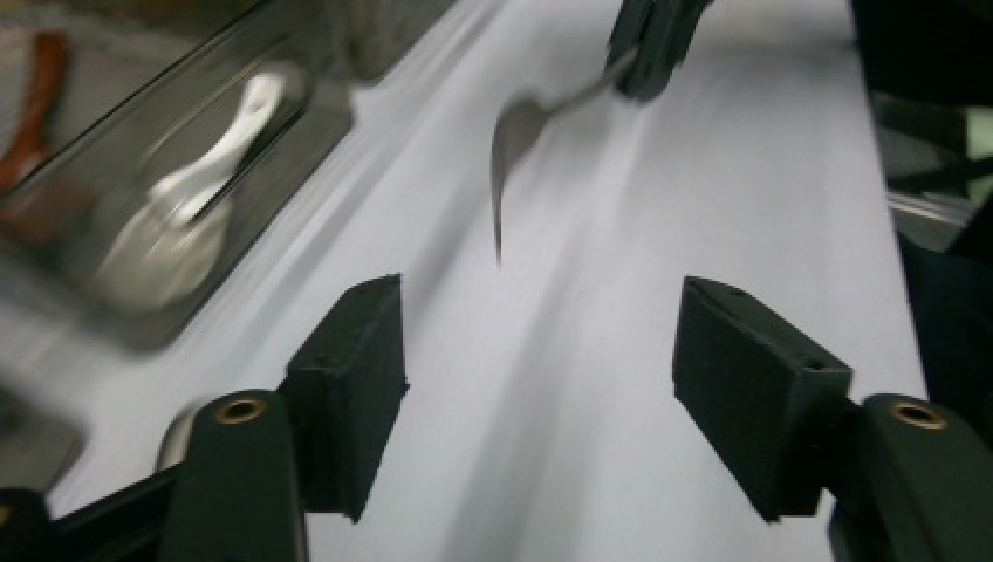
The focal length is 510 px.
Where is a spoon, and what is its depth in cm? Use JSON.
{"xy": [167, 247], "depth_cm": 16.5}
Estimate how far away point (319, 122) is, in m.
0.227
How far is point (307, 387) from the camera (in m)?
0.069
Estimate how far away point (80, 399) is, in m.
0.167
